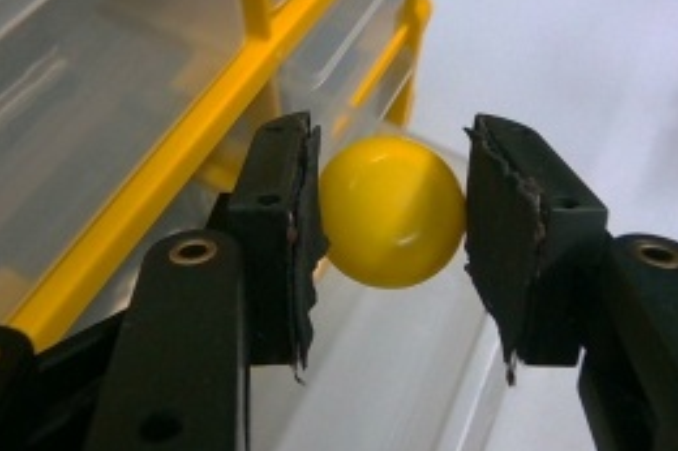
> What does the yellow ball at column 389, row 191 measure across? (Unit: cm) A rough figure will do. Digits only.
2
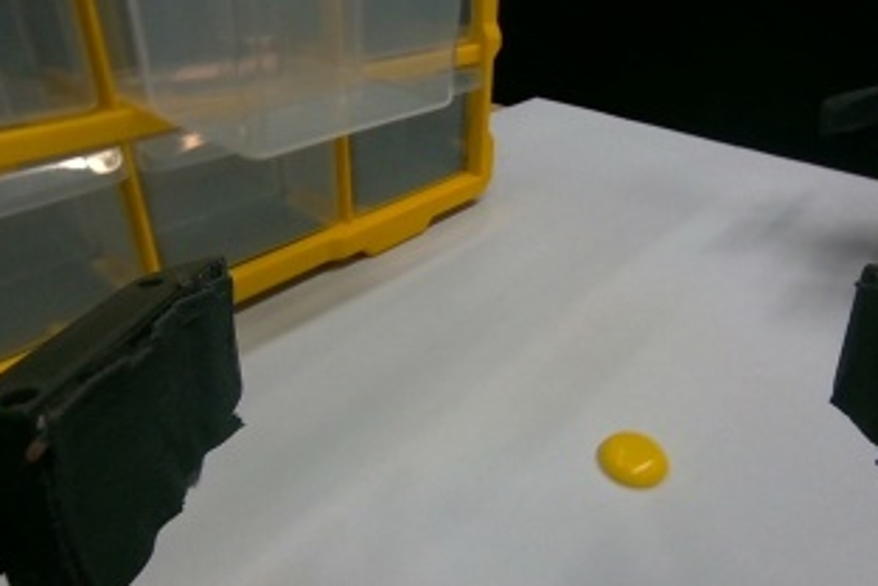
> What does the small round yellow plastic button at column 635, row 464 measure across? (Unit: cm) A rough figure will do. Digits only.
3
